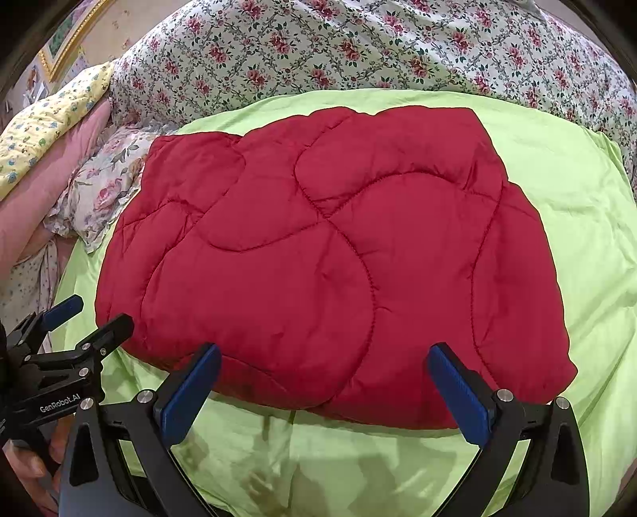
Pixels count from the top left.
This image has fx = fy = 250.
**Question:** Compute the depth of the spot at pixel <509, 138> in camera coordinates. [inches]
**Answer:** 11.3 in

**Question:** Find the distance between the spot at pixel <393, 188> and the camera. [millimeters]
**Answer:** 163 mm

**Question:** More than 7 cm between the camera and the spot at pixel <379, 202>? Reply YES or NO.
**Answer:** YES

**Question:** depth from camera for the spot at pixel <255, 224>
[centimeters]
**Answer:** 17.4 cm

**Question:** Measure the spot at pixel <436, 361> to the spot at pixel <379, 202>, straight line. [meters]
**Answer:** 0.109 m

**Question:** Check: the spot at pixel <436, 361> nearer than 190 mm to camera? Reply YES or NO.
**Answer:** YES

